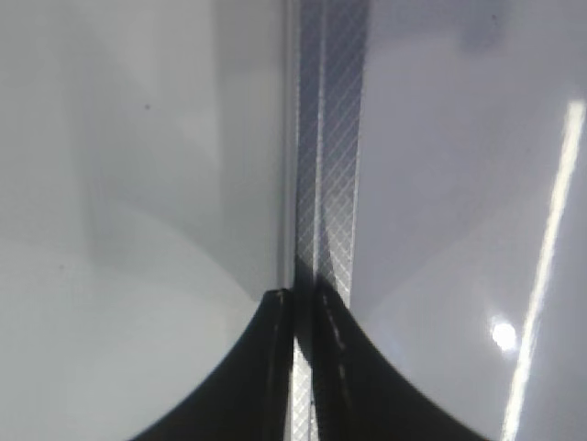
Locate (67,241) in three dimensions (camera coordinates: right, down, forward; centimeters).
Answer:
(-7.3, 1.1, 14.7)

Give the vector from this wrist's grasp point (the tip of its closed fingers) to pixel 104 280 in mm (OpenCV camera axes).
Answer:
(-67, -10, 34)

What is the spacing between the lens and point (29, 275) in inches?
5.84

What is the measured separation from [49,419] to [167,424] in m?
0.140

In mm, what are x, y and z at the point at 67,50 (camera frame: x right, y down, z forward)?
(-63, -43, 127)

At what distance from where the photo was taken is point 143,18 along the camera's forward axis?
0.128 m

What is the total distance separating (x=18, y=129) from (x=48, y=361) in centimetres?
8.2

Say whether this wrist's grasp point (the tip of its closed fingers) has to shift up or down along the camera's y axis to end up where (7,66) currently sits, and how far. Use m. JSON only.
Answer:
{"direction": "up", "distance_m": 0.074}

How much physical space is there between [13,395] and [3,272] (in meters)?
0.050

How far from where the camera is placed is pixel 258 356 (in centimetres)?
8.5

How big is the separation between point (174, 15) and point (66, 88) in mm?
38

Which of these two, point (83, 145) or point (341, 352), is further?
point (83, 145)

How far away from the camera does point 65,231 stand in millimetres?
145

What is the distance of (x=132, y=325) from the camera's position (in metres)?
0.163

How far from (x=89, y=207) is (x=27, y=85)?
3.9cm

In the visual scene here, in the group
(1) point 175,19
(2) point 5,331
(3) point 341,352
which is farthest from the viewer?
(2) point 5,331

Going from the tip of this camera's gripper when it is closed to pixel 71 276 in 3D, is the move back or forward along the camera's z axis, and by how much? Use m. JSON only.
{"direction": "forward", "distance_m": 0.031}

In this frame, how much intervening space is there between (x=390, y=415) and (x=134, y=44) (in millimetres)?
116

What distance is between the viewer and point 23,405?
0.549ft

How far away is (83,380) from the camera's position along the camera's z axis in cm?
16.7

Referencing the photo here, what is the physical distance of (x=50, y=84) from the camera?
12.9 centimetres

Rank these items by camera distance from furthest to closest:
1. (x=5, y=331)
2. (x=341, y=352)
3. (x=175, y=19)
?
(x=5, y=331) > (x=175, y=19) > (x=341, y=352)

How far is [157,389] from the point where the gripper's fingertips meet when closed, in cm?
8.8

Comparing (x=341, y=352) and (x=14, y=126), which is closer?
(x=341, y=352)

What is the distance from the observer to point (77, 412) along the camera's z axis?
171 millimetres

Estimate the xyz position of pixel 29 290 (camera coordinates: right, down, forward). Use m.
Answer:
(-0.087, 0.028, 0.150)
